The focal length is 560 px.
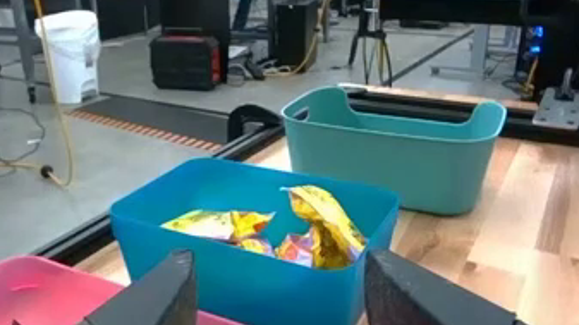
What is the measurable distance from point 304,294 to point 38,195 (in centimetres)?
251.9

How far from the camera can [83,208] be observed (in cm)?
240.5

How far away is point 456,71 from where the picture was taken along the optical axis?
4.457m

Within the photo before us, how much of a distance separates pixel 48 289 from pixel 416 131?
17.11 inches

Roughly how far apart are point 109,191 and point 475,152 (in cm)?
231.1

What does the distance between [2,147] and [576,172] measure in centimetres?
319.0

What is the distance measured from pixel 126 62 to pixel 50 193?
275.6 cm

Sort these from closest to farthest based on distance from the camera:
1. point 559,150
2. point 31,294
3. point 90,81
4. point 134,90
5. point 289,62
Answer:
1. point 31,294
2. point 559,150
3. point 90,81
4. point 134,90
5. point 289,62

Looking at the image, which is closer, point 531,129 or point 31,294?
point 31,294

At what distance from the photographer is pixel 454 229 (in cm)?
50.2

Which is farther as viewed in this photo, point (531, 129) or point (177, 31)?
point (177, 31)

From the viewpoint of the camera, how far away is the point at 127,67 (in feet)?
15.972

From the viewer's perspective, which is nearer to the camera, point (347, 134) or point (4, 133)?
point (347, 134)

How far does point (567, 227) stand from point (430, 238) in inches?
4.84

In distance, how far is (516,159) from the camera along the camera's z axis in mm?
660

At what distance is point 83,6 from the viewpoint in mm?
4395

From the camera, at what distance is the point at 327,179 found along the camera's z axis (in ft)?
1.437

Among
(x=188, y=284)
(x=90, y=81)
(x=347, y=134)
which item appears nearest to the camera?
(x=188, y=284)

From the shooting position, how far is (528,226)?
51.0 cm

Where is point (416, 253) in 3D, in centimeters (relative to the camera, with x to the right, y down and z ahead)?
(10.2, 7.4, 46.4)

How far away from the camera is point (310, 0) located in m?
4.587

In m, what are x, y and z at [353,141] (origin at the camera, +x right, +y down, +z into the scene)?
(0.056, -0.019, 0.518)

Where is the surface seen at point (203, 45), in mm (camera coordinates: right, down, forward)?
(-647, -867, 4111)
